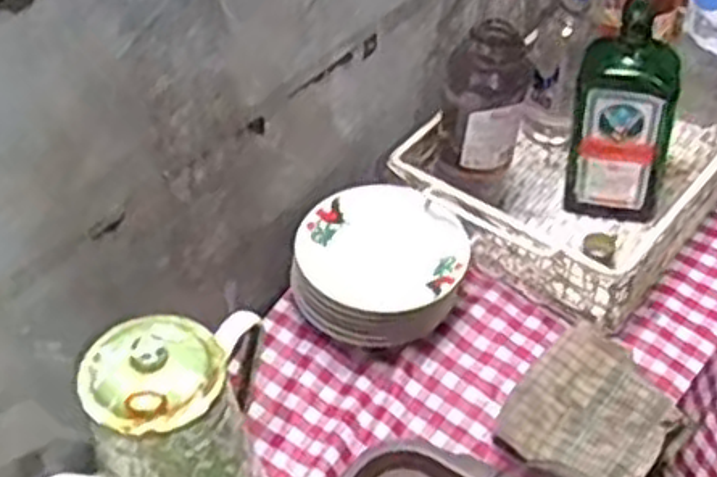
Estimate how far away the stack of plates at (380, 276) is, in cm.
89.7
